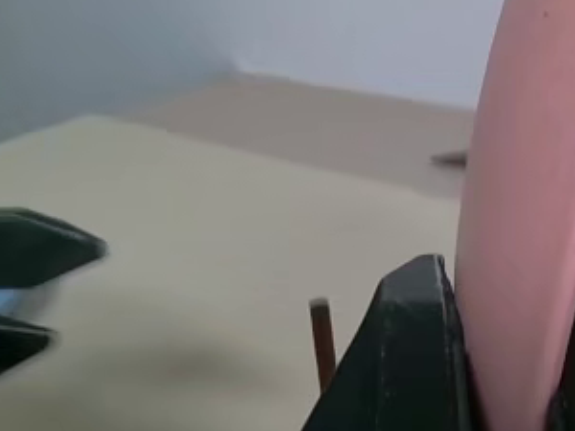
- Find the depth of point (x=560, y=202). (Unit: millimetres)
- about 59 millimetres
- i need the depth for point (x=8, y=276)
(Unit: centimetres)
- about 28.6 centimetres
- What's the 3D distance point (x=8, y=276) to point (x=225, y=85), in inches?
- about 26.6 inches
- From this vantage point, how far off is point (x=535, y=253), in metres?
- about 0.061 metres
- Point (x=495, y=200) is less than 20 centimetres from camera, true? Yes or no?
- yes
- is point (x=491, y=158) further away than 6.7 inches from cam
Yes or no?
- no
